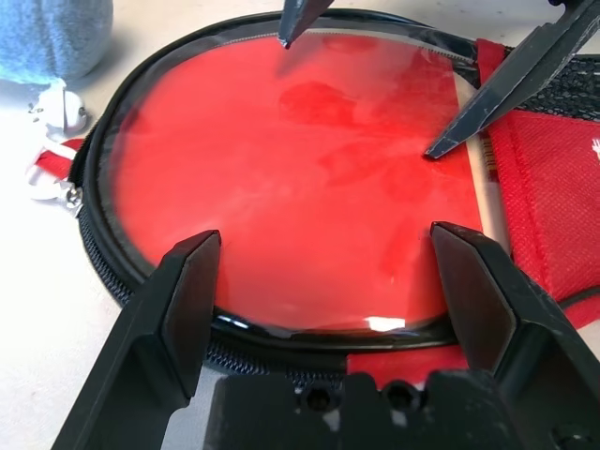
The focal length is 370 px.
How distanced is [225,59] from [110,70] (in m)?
0.058

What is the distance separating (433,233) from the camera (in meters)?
0.121

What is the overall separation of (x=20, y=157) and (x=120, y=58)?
74mm

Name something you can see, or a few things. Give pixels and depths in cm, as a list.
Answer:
- ping-pong paddle (309, 178): 14.1 cm

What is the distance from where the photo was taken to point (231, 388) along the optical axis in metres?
0.062

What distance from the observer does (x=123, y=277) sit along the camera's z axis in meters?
0.114

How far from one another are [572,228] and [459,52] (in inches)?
4.11

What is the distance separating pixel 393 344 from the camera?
10.9 cm

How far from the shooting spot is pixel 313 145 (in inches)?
5.90

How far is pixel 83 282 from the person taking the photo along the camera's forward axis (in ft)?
0.400

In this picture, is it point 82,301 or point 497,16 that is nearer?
point 82,301

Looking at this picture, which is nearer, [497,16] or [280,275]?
[280,275]

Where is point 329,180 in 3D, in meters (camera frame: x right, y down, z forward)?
(0.011, -0.018, 0.140)

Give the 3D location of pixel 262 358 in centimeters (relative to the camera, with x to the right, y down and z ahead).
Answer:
(-1.1, 3.8, 10.6)

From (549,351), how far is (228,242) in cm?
9.3

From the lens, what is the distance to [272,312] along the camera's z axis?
0.372 feet

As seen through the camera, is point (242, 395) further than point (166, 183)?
No

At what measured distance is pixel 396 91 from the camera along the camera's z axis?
0.168 meters
